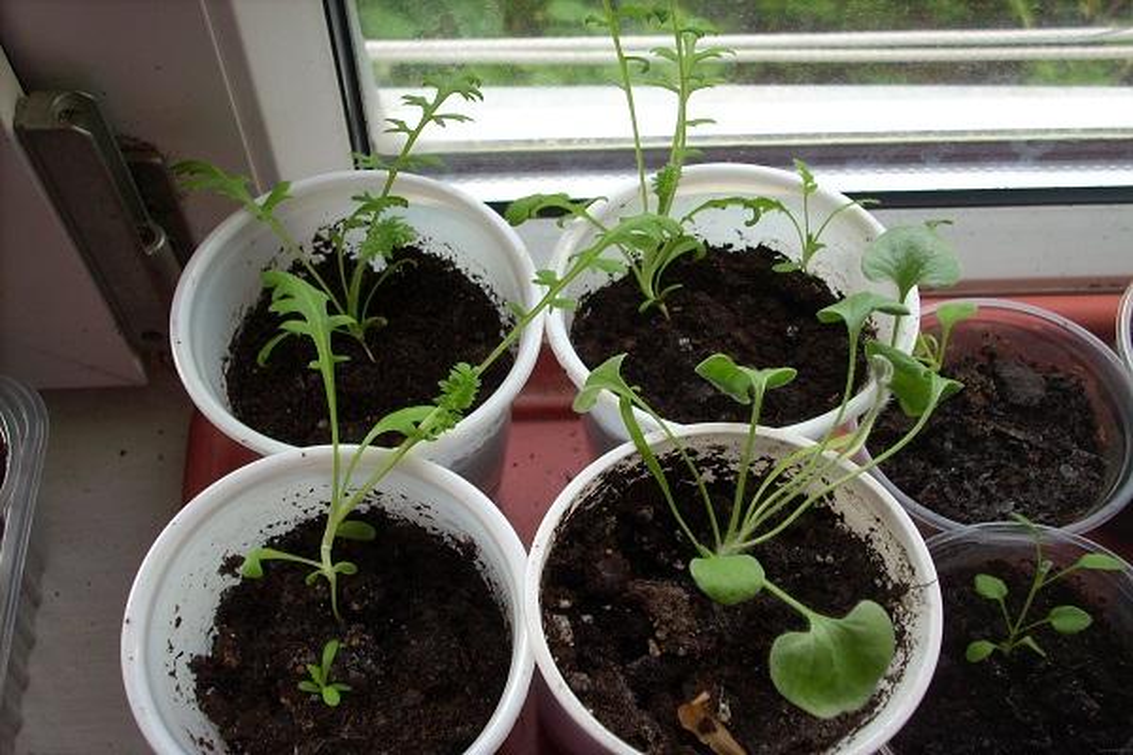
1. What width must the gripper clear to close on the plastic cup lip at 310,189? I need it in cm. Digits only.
9.0
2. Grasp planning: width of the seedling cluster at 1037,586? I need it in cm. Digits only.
4.4
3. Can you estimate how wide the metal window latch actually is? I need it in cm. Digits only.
2.0
